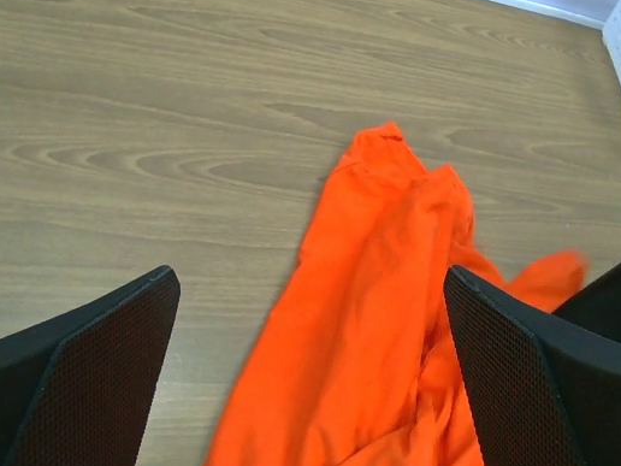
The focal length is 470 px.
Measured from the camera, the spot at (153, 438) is 30.6cm away.
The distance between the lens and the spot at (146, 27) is 43.5cm.
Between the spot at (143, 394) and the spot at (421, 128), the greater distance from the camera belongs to the spot at (421, 128).
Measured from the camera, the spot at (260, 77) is 44.6cm away.
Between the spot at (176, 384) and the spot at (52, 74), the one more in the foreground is the spot at (176, 384).
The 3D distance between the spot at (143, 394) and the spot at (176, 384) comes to 21.0cm.
